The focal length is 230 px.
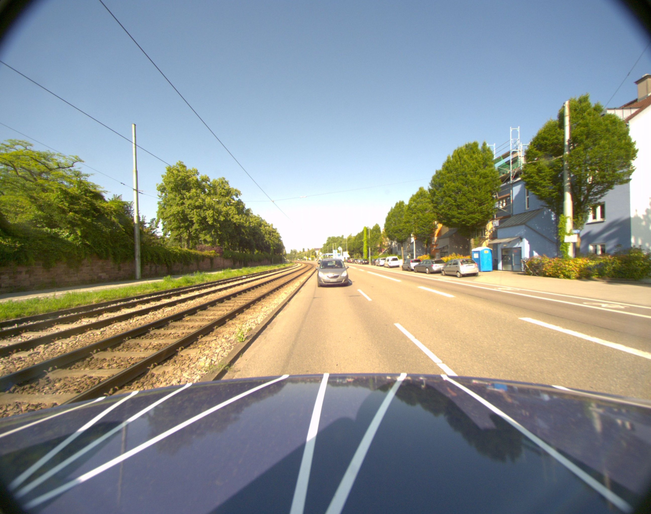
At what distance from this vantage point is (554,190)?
1442 cm

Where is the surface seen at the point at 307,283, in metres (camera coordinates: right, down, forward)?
(-1.35, 1.68, 15.87)

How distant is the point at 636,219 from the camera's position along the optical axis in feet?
45.0

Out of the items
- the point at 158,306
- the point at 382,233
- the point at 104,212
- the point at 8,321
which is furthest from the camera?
the point at 382,233

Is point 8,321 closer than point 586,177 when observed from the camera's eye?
Yes

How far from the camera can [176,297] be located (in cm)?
1104

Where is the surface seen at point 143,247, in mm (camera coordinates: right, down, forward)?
(-14937, -1010, 18601)

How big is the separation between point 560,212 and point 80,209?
3042 cm

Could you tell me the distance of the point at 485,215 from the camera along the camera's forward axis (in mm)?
22694

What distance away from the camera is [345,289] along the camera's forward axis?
1229 centimetres

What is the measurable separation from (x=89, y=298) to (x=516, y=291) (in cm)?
1894

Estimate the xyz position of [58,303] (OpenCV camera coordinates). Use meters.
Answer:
(-9.22, 1.51, 7.85)

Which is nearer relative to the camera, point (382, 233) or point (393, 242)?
point (393, 242)

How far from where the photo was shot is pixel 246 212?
56.9 m

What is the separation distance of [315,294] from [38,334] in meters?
8.45

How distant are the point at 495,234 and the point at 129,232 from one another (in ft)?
111

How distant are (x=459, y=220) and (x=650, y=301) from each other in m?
16.1

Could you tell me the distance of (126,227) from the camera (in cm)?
1656

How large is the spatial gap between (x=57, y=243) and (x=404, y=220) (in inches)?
1445

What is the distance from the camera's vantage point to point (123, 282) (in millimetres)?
16239

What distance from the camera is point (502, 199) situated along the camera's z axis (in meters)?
23.2

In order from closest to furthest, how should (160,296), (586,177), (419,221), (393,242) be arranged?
(160,296) → (586,177) → (419,221) → (393,242)
